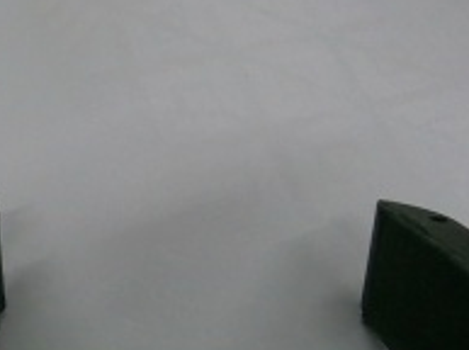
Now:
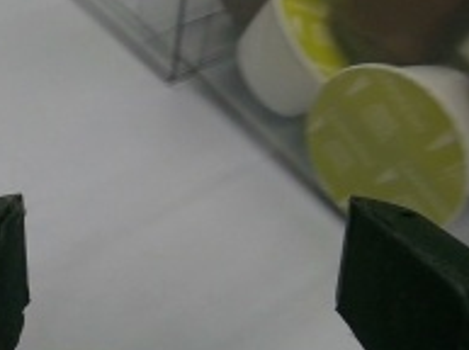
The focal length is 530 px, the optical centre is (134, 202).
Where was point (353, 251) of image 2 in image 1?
on the gripper
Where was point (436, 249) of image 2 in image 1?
on the gripper
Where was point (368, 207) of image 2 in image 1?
on the gripper
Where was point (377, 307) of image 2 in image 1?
on the gripper
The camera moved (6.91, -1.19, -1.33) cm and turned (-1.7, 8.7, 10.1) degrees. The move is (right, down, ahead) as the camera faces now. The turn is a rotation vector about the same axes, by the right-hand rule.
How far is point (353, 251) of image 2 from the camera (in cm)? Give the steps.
Match in image 1: it moves with the camera, so can't triangulate
Depth ≈ 10.1 cm
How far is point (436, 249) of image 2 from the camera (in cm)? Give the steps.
Match in image 1: it moves with the camera, so can't triangulate
Depth ≈ 8.1 cm
